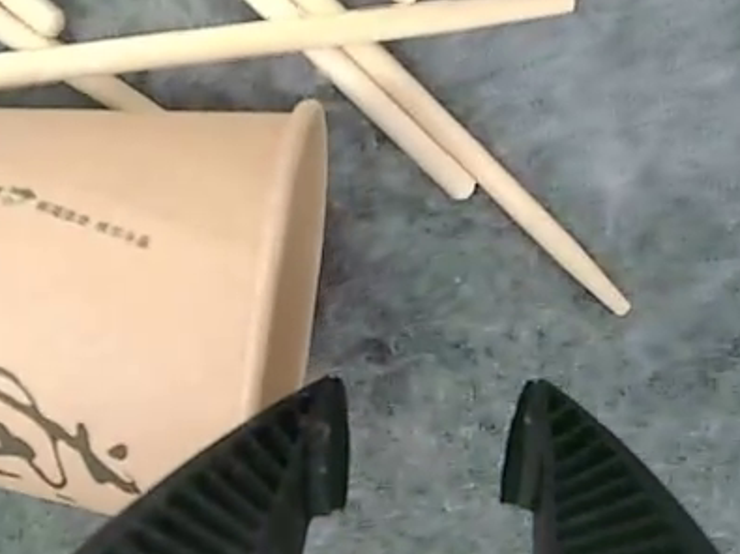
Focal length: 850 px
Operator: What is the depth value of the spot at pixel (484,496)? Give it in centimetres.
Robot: 21.2 cm from the camera.
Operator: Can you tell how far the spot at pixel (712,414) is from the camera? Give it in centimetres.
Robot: I'd say 20.8 cm.
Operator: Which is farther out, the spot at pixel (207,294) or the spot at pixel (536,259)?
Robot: The farther one is the spot at pixel (536,259).
